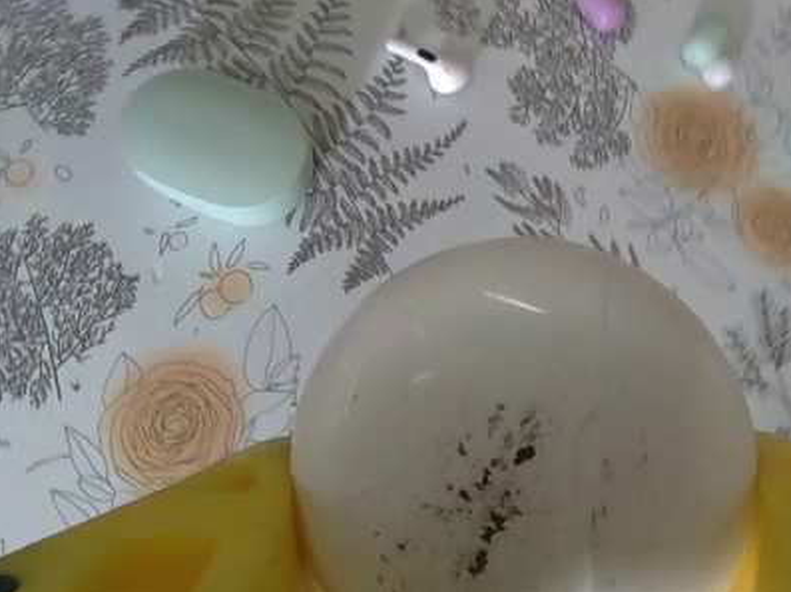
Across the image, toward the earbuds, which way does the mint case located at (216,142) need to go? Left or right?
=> Right
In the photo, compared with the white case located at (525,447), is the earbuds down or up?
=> Up
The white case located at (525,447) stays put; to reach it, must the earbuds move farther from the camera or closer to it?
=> Closer
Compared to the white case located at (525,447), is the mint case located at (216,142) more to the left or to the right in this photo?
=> Left
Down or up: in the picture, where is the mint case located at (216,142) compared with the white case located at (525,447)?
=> Up
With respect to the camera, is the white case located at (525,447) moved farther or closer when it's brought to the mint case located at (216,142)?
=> Farther
